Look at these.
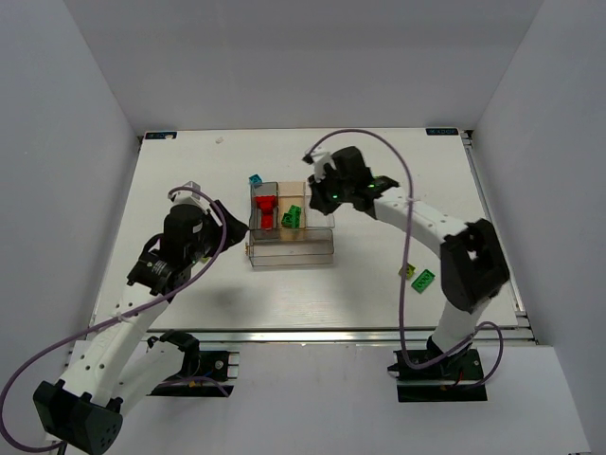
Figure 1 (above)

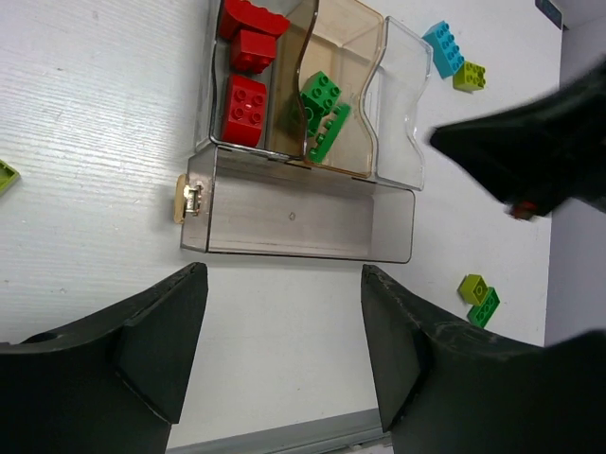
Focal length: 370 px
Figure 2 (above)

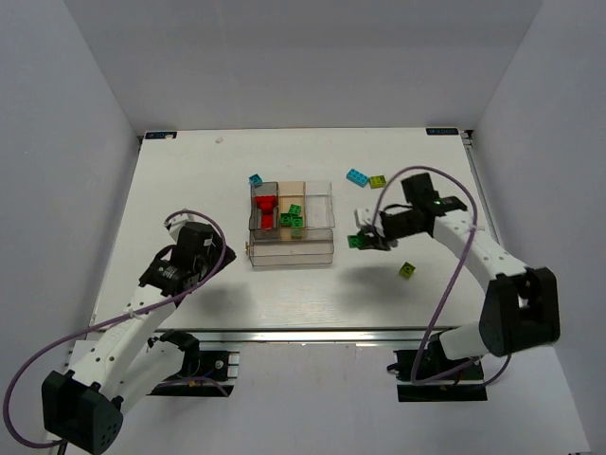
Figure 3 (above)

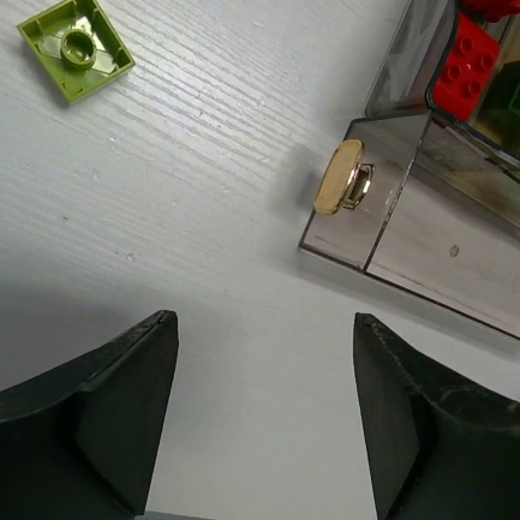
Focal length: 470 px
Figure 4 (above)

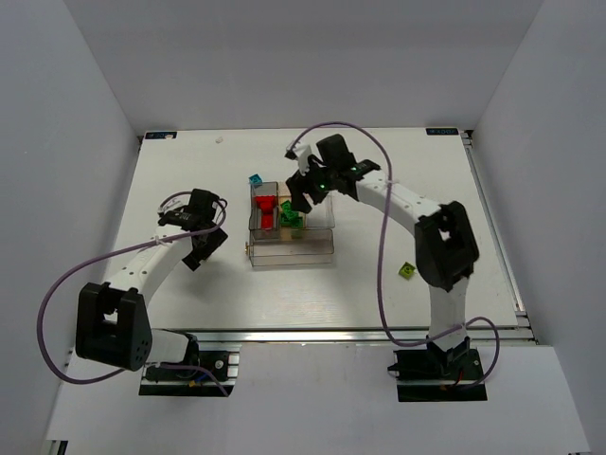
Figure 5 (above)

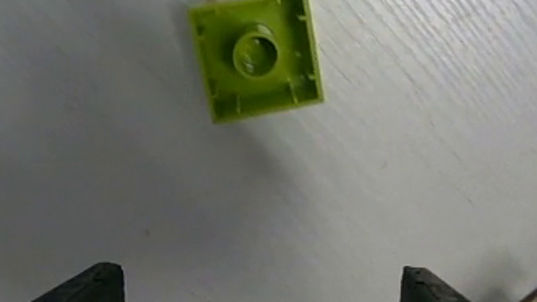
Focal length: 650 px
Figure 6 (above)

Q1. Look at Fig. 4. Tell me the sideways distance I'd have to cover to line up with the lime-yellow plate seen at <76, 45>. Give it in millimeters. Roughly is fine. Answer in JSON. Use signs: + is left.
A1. {"left_mm": 79}

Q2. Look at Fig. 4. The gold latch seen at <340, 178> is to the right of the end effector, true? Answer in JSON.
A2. {"result": true}

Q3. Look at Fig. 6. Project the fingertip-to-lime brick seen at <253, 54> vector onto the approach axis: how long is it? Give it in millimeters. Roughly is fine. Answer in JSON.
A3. {"result_mm": 63}

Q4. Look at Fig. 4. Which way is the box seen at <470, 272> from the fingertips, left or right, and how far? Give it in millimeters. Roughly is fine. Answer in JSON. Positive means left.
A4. {"left_mm": -137}

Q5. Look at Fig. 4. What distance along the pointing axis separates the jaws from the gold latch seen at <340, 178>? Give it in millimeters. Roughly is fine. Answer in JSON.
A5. {"result_mm": 96}

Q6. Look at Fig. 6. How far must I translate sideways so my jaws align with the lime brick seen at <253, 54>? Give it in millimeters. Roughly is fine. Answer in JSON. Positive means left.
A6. {"left_mm": 3}

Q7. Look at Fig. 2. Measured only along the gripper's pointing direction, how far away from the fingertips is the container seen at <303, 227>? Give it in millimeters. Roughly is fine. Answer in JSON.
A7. {"result_mm": 167}

